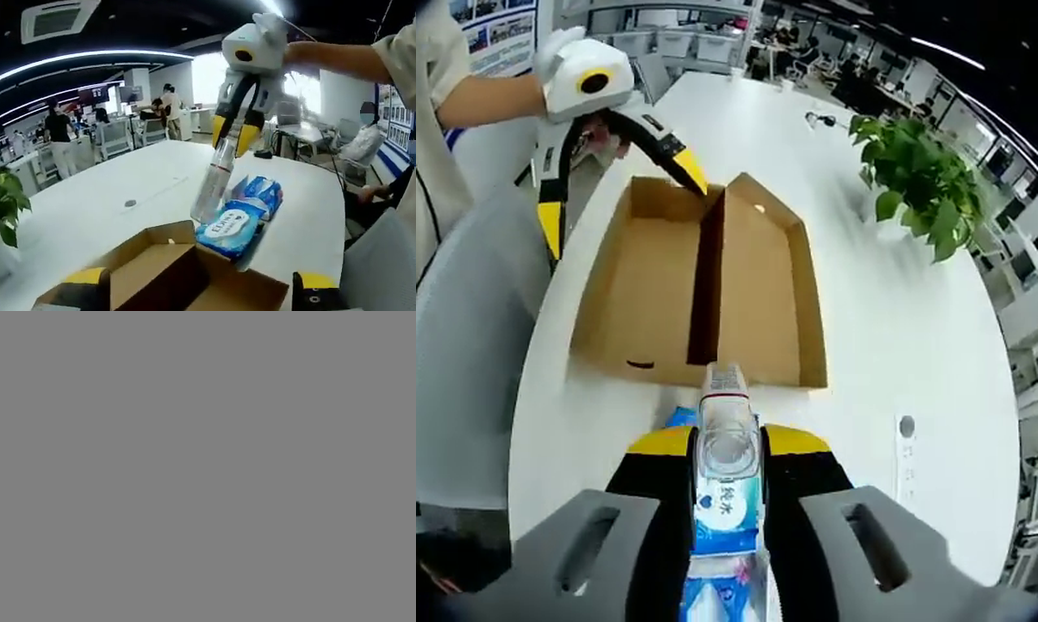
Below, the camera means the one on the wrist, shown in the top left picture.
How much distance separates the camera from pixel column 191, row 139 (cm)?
Somewhere near 454.7cm.

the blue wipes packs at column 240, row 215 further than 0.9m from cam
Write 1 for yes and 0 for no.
0

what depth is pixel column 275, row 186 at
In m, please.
Approximately 0.478m.

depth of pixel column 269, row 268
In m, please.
0.282m.

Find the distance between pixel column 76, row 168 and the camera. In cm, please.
About 234.0cm from the camera.

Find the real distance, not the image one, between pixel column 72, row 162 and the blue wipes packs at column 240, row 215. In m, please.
approx 2.768m

